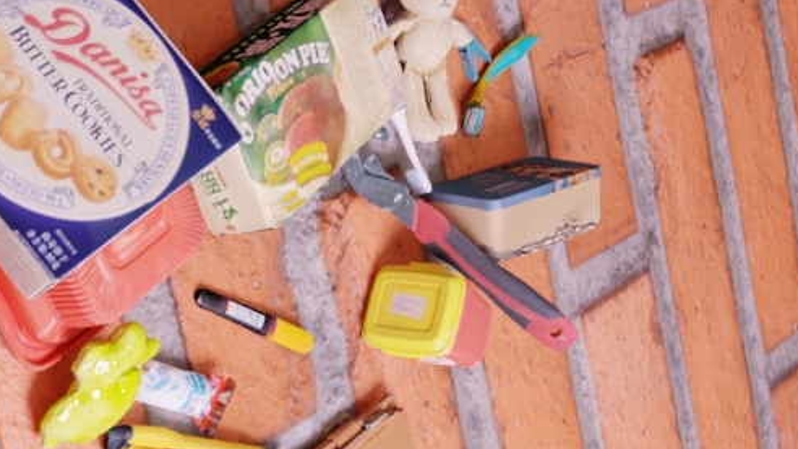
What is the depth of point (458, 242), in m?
1.251
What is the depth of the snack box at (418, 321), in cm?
126.0
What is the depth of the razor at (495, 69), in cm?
138.5
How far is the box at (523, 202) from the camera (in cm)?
134.2
